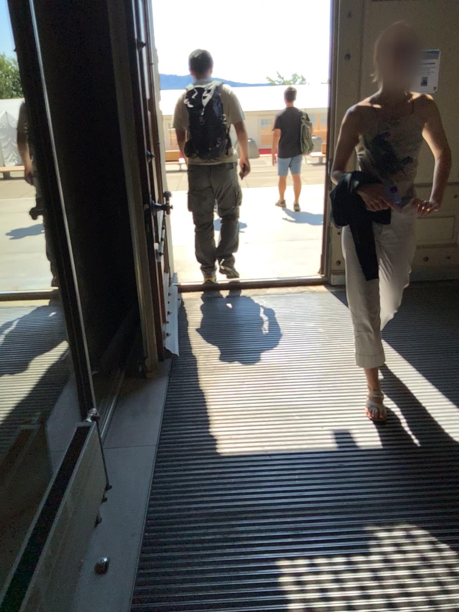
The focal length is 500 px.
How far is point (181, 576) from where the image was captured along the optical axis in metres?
1.67

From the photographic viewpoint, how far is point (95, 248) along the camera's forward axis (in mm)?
3467

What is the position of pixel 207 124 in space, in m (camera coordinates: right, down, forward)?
(-0.15, -1.27, 3.66)

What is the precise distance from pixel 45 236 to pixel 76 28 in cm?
207

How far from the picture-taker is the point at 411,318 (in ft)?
11.7

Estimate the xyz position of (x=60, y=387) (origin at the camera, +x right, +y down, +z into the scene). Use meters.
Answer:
(-0.96, 0.50, 2.85)

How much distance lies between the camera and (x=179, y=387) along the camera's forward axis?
2824mm

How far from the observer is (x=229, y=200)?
4098 millimetres

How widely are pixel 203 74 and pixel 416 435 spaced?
2881 mm

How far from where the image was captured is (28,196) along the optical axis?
2.60 metres

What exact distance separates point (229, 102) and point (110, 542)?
3.13 meters

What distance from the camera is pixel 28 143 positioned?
74.6 inches

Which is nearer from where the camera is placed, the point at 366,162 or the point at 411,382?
the point at 366,162

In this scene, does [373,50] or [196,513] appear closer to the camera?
[196,513]

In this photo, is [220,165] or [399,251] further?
[220,165]

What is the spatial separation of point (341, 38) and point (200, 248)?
75.8 inches

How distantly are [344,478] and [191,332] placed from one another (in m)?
1.74

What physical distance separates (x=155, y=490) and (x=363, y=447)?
94cm

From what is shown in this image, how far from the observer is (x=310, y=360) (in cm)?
303

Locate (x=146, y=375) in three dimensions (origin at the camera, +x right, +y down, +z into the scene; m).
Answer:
(-0.50, 0.46, 3.03)

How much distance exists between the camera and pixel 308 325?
3504 millimetres

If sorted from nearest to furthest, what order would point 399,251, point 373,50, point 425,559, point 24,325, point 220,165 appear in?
point 425,559 → point 373,50 → point 399,251 → point 24,325 → point 220,165

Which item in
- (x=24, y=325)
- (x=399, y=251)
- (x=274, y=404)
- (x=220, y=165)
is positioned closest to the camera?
(x=399, y=251)
